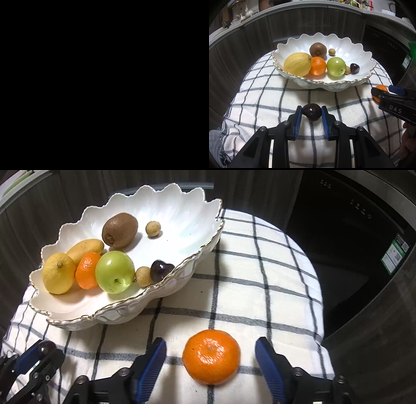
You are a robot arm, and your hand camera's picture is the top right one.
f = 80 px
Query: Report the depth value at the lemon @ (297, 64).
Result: Roughly 0.139 meters
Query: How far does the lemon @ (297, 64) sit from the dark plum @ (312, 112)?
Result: Roughly 0.087 meters
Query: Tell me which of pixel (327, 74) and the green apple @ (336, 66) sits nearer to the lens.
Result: The green apple @ (336, 66)
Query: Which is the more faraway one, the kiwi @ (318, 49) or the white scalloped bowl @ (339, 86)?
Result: The kiwi
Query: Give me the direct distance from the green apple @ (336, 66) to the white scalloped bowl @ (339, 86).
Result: Roughly 0.070 meters
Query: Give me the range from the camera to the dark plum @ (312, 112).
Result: Roughly 0.106 meters
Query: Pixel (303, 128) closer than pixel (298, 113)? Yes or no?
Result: No
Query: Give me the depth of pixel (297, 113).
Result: Roughly 0.097 meters
